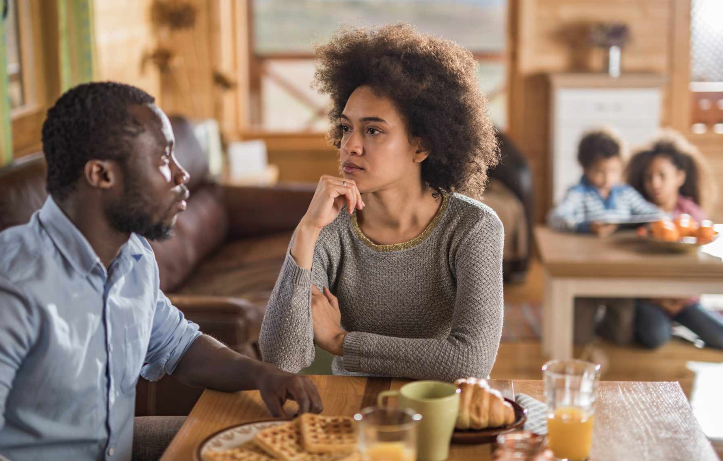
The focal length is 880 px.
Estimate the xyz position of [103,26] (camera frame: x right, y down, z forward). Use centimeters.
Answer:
(-131, -104, 446)

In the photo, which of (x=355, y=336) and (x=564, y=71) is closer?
(x=355, y=336)

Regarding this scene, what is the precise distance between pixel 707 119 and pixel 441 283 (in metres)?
4.67

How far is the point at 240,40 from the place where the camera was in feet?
19.4

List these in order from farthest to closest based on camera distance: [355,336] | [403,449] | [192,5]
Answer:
[192,5], [355,336], [403,449]

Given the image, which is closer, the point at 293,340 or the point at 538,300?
the point at 293,340

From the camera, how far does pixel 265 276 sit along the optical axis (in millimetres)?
3210

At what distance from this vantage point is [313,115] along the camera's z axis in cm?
678

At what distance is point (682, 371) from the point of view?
10.9 ft

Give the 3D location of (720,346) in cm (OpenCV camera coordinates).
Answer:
(146, 47, 357)

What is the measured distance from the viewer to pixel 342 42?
6.10 ft

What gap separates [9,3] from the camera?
11.1ft

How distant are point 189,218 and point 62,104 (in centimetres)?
234

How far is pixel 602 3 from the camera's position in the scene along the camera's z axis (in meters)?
5.65

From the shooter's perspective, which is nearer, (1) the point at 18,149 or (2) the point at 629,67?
(1) the point at 18,149

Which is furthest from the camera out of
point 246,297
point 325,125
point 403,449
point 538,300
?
point 325,125

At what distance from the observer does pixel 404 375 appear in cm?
150

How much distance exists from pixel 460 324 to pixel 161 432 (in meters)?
0.56

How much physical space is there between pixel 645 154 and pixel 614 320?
70cm

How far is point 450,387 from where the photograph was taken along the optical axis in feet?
3.78

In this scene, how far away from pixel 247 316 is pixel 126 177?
1.22 m

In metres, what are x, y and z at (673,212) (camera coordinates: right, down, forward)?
(1.30, -0.07, 3.65)

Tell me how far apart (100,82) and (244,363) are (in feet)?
1.59
